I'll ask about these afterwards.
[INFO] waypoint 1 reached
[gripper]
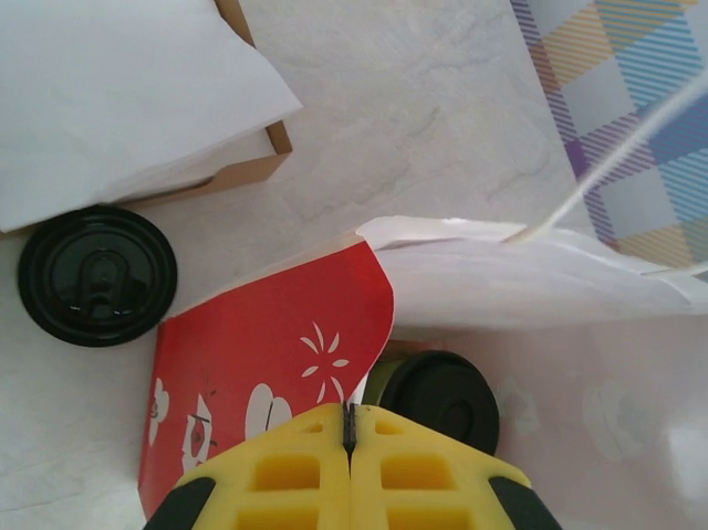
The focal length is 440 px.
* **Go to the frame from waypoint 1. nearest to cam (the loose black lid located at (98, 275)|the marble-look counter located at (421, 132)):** the loose black lid
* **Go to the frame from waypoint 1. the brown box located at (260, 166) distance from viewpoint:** 34 centimeters
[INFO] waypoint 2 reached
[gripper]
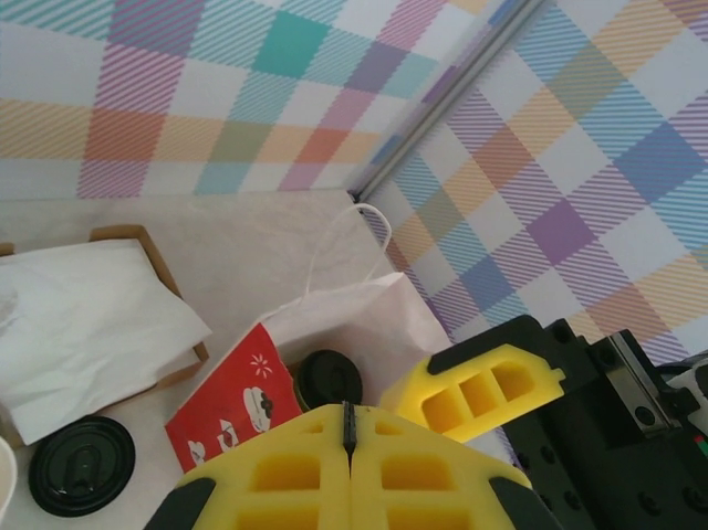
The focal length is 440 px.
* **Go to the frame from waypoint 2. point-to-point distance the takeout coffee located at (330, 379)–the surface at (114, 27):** 45 centimeters
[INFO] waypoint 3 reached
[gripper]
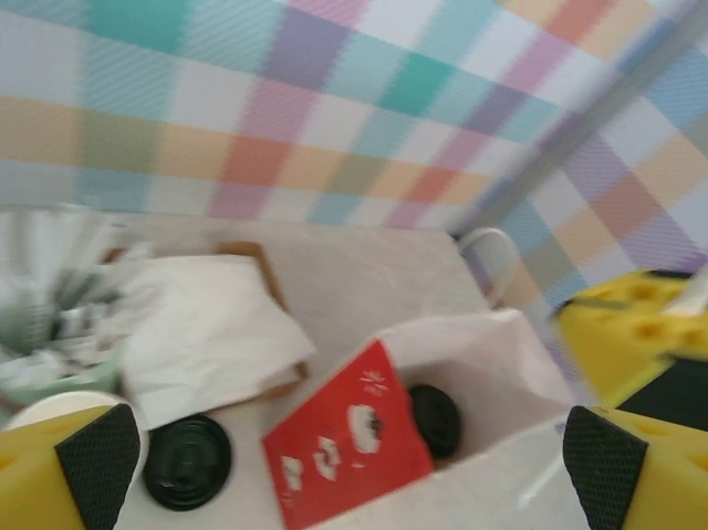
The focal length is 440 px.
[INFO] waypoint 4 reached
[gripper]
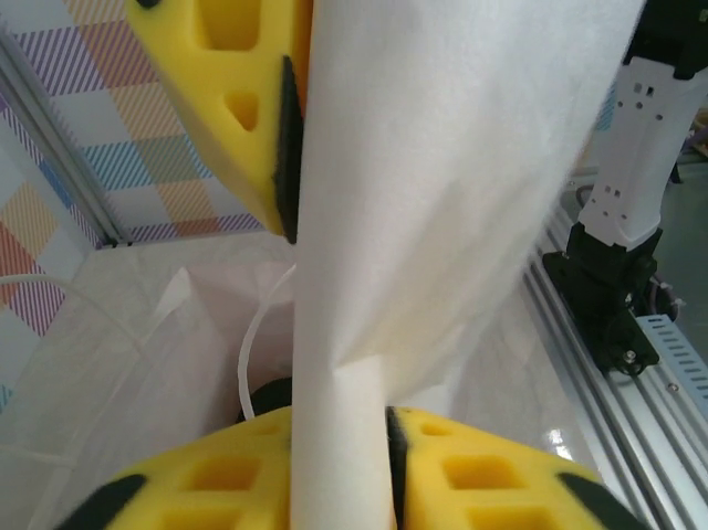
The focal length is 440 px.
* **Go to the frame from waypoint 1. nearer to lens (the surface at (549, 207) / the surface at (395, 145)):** the surface at (395, 145)
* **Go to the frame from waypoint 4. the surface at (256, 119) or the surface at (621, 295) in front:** the surface at (256, 119)
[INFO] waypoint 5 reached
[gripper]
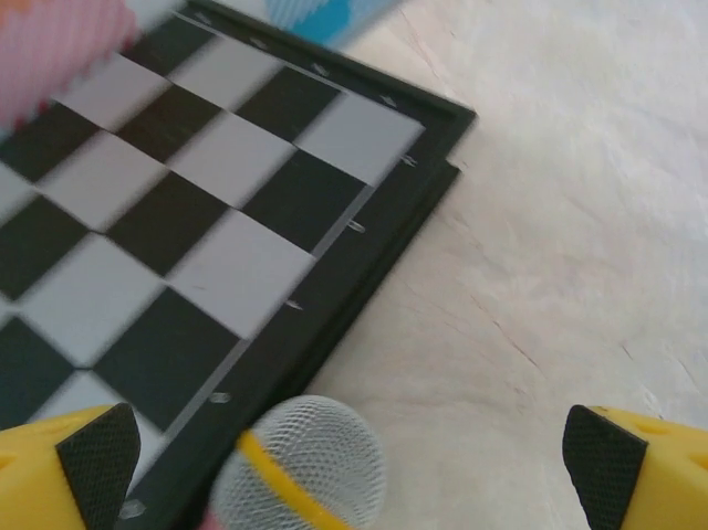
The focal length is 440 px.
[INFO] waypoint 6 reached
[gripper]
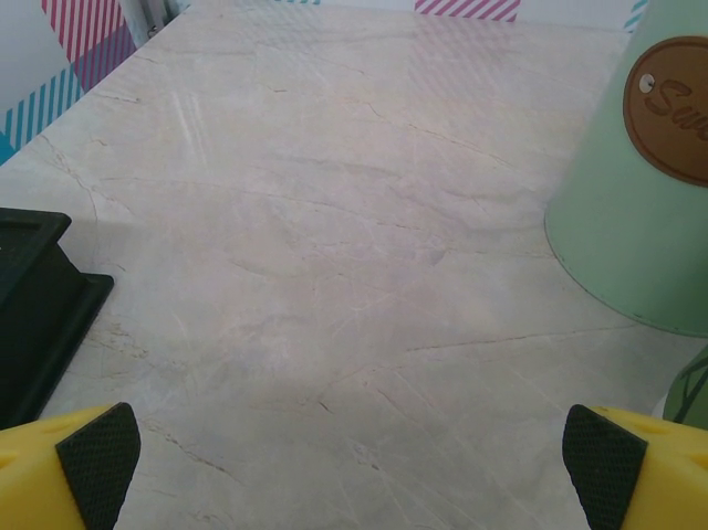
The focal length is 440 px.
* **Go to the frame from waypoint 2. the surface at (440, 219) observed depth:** 92 centimeters
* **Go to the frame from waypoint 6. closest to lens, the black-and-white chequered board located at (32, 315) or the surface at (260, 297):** the black-and-white chequered board located at (32, 315)
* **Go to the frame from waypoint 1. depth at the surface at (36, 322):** 28 centimeters
